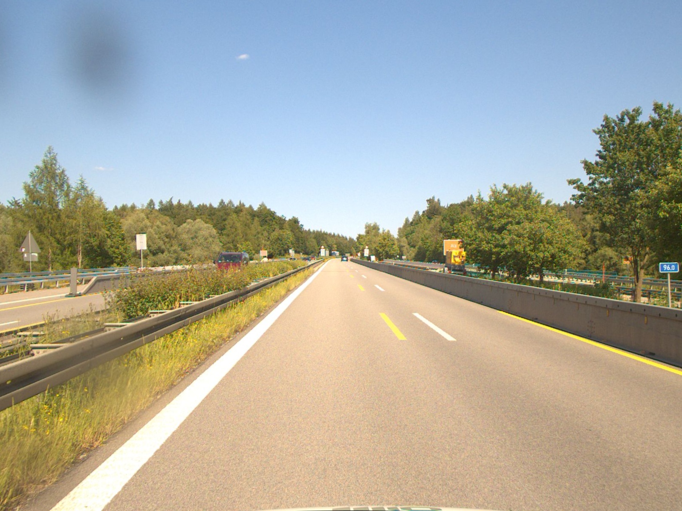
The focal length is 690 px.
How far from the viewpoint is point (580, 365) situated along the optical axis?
9.70 metres

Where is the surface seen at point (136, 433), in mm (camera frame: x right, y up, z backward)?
(-1772, -1471, -5983)

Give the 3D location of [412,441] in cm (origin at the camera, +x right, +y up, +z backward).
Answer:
(59, -147, -569)

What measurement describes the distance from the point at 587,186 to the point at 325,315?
15751 mm

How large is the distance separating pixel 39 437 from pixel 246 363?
497 cm

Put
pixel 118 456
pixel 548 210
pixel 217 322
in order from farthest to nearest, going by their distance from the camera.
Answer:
pixel 548 210 > pixel 217 322 > pixel 118 456

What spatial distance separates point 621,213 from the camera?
95.9 ft

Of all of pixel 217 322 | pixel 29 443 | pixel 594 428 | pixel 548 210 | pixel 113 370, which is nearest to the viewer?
pixel 29 443

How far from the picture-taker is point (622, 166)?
2669cm

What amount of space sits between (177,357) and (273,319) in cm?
739

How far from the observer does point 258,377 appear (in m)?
8.71

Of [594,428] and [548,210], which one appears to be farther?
[548,210]

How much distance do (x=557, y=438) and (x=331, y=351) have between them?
555cm

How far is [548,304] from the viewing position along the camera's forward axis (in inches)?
634

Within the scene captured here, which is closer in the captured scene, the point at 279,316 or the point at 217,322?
the point at 217,322

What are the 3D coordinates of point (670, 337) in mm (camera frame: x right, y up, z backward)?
(4971, -1173, -10336)

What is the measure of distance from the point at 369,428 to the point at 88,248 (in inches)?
2394

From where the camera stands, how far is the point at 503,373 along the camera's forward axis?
900 cm

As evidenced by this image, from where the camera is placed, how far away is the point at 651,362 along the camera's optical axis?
9921 millimetres

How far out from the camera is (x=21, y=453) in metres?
4.54

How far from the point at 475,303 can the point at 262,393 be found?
48.8ft

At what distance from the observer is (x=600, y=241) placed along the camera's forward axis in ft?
97.7

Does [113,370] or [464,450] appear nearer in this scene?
[464,450]
